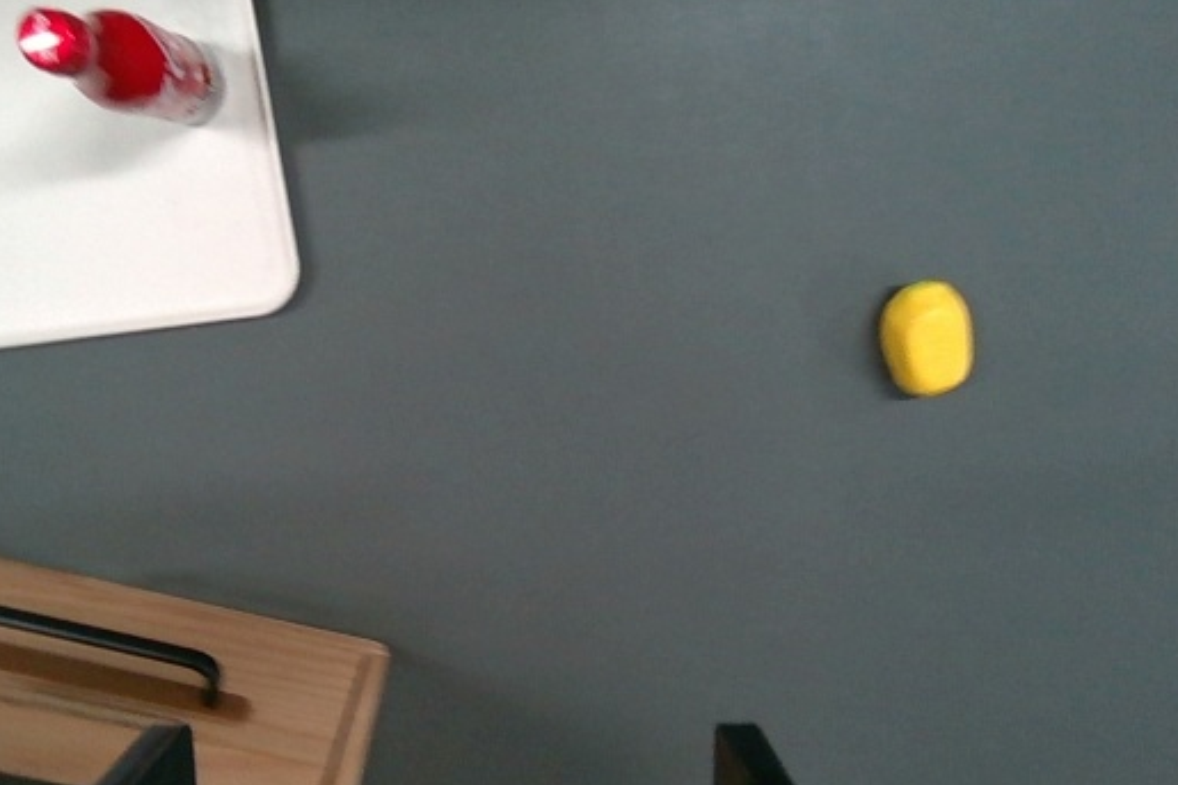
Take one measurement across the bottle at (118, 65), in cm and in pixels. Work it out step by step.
Physical size ≈ 4.8 cm
Opposite edges: (101, 105), (139, 19)
Size in pixels = √((139 - 101)² + (105 - 19)²) = 94 px
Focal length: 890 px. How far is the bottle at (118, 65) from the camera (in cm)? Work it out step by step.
Depth = focal length × physical size / size in pixels = 890 × 4.8 / 94 = 45.4 cm
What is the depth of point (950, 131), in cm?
58.6
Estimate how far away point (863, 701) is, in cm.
70.7
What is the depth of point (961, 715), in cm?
71.2
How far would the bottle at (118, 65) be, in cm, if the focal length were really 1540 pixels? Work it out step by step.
Depth = focal length × physical size / size in pixels = 1540 × 4.8 / 94 = 78.6 cm
